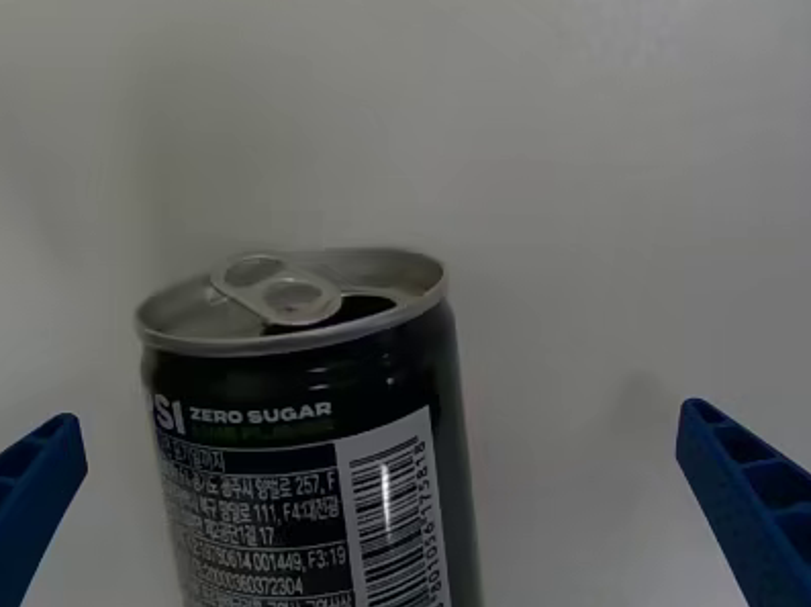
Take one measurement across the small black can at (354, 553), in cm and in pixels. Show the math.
Real span ~ 4.9 cm
Endpoints: (178, 572), (475, 541)
Apparent span = sqrt((475 - 178)**2 + (572 - 541)**2) = 299 px
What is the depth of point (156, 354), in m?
0.121
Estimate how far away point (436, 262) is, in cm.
15.9
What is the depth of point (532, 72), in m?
0.151
